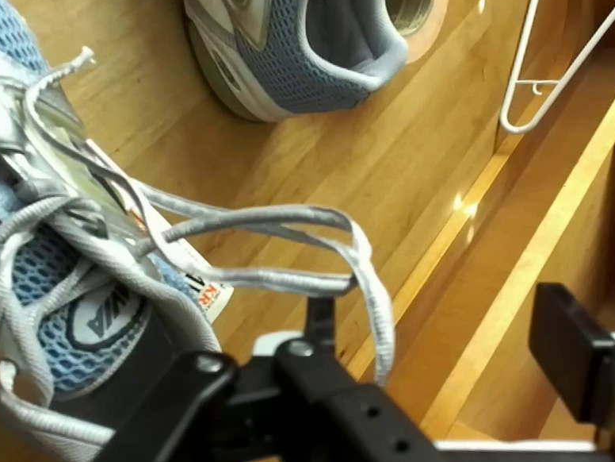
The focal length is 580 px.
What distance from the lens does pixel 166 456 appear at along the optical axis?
3.53 inches

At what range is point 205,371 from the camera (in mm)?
111

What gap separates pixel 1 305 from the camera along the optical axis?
0.494 feet

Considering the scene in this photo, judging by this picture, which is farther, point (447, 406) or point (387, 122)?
point (387, 122)

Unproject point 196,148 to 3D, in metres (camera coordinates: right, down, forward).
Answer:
(-0.068, -0.051, 0.363)

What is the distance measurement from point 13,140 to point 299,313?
1.020ft

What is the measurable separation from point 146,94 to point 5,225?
190 mm

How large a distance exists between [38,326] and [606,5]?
767mm

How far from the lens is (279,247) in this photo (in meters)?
0.428

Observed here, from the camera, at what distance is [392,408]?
3.71 inches

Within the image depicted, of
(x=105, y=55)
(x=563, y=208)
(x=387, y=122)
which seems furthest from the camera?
(x=387, y=122)

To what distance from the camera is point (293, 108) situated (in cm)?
34.9

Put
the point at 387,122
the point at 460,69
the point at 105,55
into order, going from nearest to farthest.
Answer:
the point at 105,55 → the point at 387,122 → the point at 460,69

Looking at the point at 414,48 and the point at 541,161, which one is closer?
the point at 414,48

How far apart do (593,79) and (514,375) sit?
490mm

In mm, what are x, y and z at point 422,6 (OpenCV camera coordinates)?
(85, -166, 434)

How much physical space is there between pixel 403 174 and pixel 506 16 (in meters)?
0.222

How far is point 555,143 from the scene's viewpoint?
26.49 inches

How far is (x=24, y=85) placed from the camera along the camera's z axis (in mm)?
192

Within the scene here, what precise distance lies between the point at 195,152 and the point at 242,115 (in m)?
0.038

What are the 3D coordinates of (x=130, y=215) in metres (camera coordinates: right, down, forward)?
(-0.060, -0.005, 0.199)

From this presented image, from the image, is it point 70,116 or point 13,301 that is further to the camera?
point 70,116

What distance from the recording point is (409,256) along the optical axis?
55.1cm
